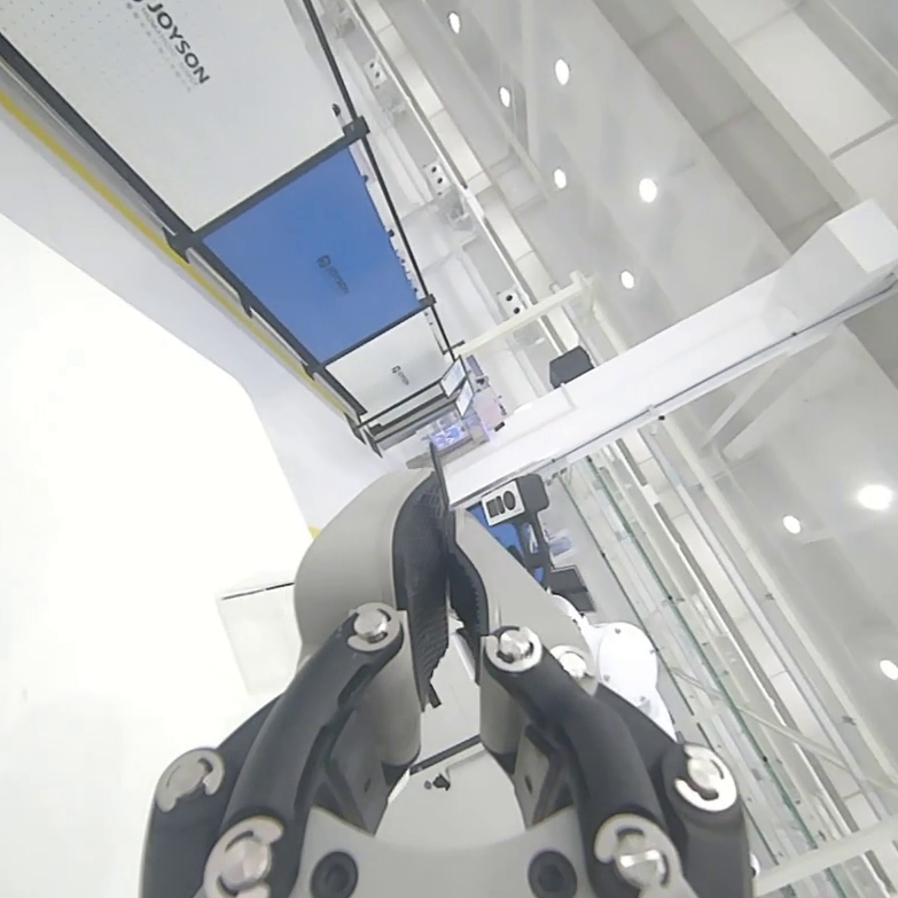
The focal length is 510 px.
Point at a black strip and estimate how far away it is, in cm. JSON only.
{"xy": [357, 125], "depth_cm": 213.2}
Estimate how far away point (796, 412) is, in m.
4.047
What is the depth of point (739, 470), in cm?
492.3
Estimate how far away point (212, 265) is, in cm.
245.9
